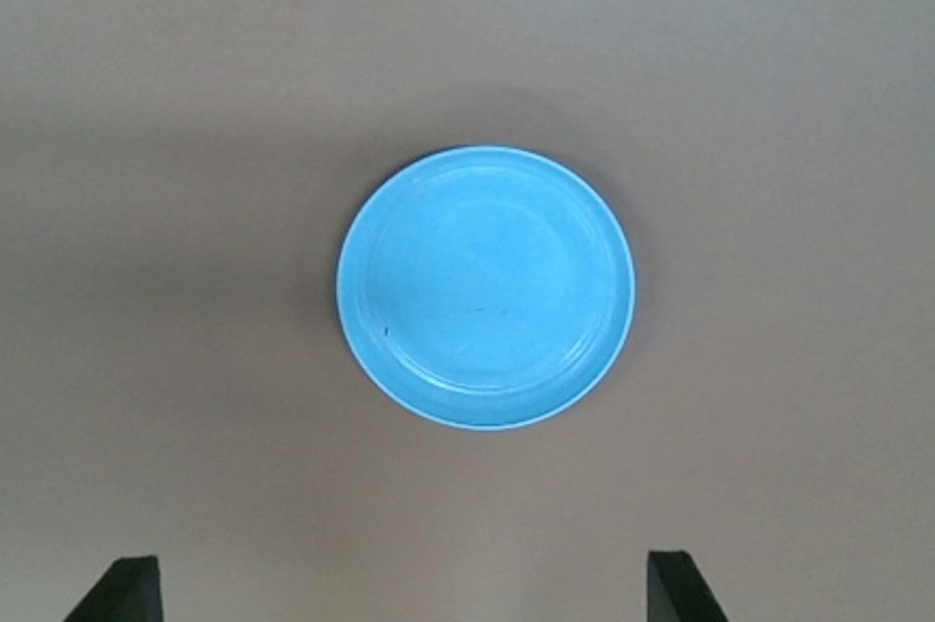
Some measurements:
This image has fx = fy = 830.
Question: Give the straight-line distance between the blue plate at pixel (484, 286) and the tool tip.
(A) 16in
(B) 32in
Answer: A

